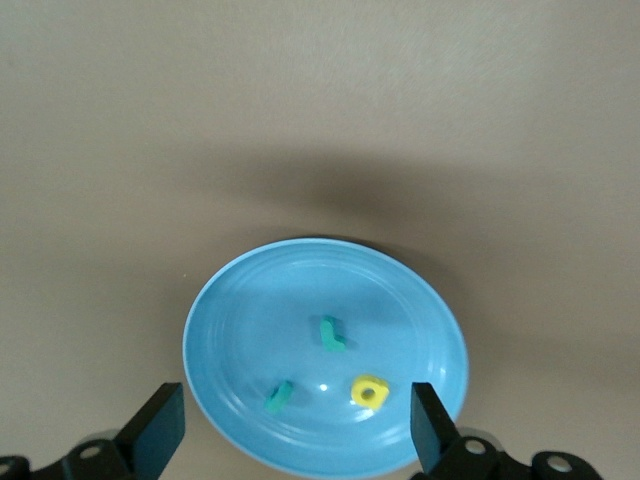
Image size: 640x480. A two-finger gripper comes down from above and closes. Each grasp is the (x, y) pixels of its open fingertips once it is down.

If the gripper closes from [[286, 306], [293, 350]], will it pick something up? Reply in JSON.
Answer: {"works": false, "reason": "misses"}

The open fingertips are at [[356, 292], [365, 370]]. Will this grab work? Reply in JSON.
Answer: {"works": false, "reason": "misses"}

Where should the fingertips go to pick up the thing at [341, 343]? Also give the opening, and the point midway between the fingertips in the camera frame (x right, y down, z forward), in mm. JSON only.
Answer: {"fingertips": [[299, 331], [369, 331]], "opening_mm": 52, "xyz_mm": [8, 64, 283]}

